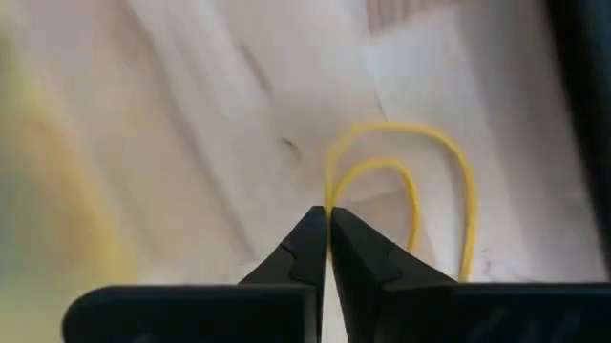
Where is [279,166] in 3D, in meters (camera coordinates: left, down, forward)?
(0.010, -0.002, 0.129)

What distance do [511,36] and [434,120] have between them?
0.034 meters

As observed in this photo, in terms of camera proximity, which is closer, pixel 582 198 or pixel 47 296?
pixel 582 198

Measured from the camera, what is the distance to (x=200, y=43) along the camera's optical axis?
0.122m

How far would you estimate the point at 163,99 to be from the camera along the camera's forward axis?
0.434ft

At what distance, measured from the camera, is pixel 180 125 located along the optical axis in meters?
0.134

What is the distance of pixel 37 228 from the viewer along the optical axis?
172 millimetres

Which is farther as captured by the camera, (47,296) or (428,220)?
(47,296)

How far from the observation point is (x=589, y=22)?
0.268 feet

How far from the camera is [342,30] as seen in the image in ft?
0.356

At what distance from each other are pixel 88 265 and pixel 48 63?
10.7cm

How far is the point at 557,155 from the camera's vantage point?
0.340ft

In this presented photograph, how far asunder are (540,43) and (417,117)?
42 mm

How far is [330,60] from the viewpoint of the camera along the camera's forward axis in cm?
11.2

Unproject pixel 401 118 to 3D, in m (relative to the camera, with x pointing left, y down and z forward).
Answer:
(-0.035, -0.019, 0.112)

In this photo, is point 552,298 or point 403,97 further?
point 403,97

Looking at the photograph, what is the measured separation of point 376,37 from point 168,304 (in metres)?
0.102

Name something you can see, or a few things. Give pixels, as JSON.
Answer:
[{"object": "yellow rubber band", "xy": [398, 165]}]
